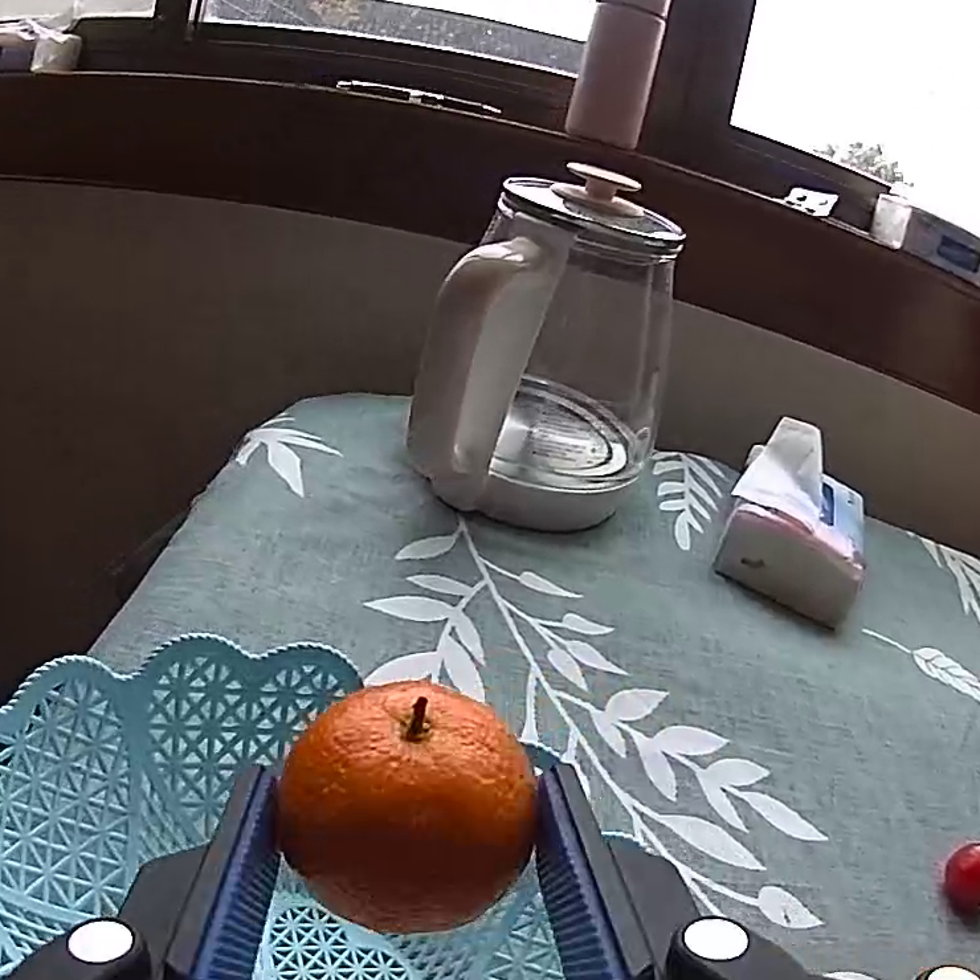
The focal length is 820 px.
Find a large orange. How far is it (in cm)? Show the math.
Pixel: (408, 807)
Opposite edges: (274, 807), (537, 807)
Size in the image = 537 - 274 = 263 px
Physical size ~ 3.7 cm
Depth = focal length * physical size / size in the image = 820 * 3.7 / 263 = 11.5 cm
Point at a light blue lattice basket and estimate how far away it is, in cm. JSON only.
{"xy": [15, 778], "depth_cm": 20.0}
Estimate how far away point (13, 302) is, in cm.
73.2
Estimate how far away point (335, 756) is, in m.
0.110
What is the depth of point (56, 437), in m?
0.801
